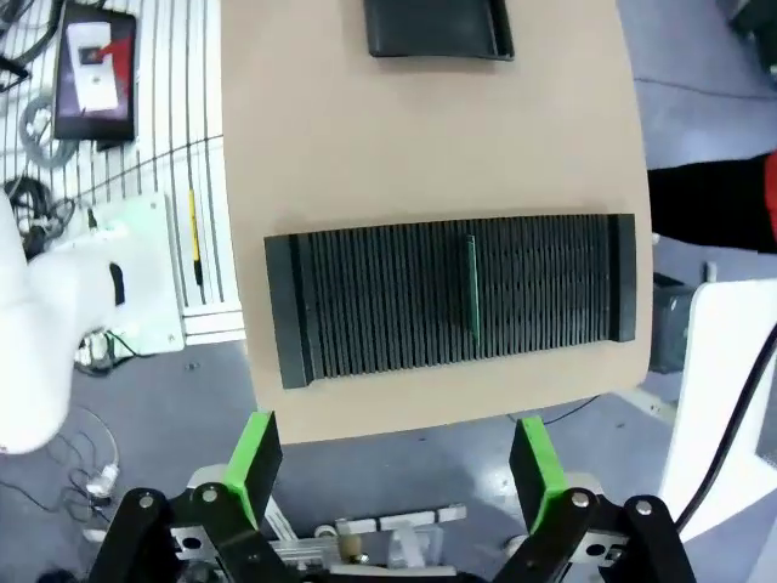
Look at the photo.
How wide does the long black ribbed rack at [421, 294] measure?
6.9 inches

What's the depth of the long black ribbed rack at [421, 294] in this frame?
20.6 inches

